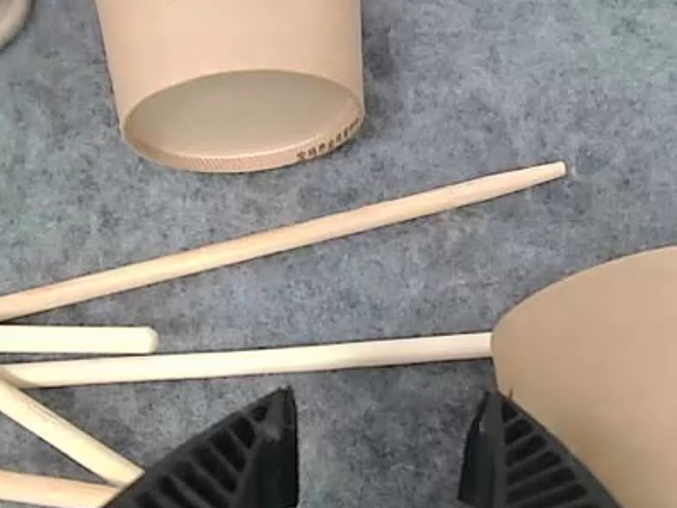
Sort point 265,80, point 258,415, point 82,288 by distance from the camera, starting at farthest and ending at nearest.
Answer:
point 82,288, point 265,80, point 258,415

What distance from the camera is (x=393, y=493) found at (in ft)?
0.53

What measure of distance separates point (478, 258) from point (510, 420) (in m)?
0.06

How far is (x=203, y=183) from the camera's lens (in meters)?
0.19

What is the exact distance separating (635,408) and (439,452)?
55 mm

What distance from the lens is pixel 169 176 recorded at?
0.19m

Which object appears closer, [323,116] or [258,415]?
[258,415]

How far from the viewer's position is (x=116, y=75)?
160 mm

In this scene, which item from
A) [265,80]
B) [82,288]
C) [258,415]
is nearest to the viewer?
[258,415]

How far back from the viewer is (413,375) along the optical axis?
0.17 m

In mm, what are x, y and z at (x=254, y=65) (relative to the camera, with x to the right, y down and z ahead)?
(-16, -35, 147)

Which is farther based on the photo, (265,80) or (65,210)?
(65,210)

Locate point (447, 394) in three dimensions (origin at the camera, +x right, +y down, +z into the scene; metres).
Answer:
(0.024, 0.031, 0.170)

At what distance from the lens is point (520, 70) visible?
0.20 m

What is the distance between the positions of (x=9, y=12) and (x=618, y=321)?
0.17m

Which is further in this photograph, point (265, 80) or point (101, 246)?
point (101, 246)

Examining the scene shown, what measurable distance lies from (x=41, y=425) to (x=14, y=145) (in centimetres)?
7.4

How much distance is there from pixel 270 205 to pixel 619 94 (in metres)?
0.09

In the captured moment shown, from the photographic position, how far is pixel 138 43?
0.15 metres

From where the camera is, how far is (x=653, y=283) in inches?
5.07

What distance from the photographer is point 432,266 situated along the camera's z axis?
181 mm

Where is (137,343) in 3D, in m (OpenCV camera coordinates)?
(-0.041, 0.018, 0.155)
